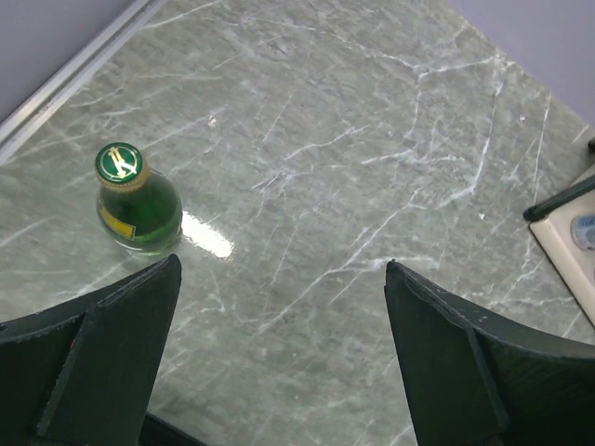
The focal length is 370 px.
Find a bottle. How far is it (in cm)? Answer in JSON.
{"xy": [139, 204], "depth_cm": 25.3}
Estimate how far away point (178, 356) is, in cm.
36.6
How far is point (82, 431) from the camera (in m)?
0.084
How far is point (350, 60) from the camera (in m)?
0.501
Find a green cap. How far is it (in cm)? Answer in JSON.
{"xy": [121, 166], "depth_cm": 20.6}
